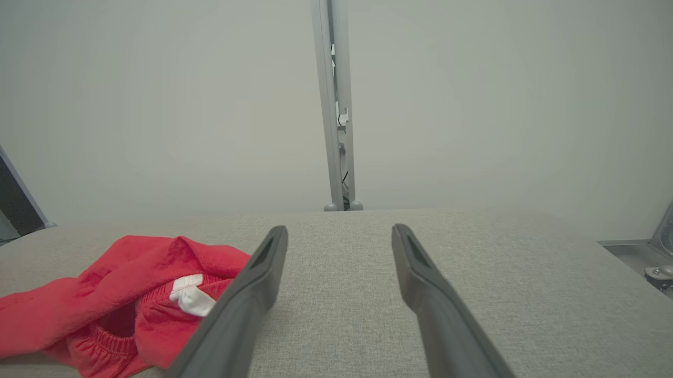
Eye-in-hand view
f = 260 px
Which one is more distant from the lens: the surface at (421, 105) or the surface at (87, 189)?
(A) the surface at (421, 105)
(B) the surface at (87, 189)
(B) the surface at (87, 189)
dist the surface at (79, 153) to the surface at (87, 189)?
(A) 0.306 metres
(B) 0.189 metres
(C) 0.117 metres
(C) 0.117 metres
How far away does the surface at (320, 105) sit from the point where this was shot?
(A) 0.657 metres
(B) 1.011 metres
(A) 0.657 metres
Estimate the camera's range to the surface at (79, 153).
(A) 0.735 metres
(B) 0.271 metres
(C) 1.210 metres
(D) 0.446 metres
(A) 0.735 metres
